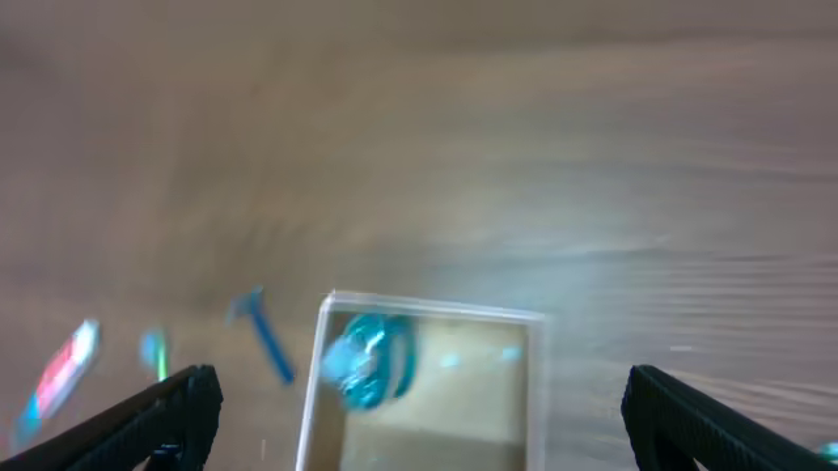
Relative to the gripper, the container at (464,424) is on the right.
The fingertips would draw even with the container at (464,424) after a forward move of 23 centimetres.
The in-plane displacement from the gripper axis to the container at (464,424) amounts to 5 centimetres to the right and 28 centimetres down.
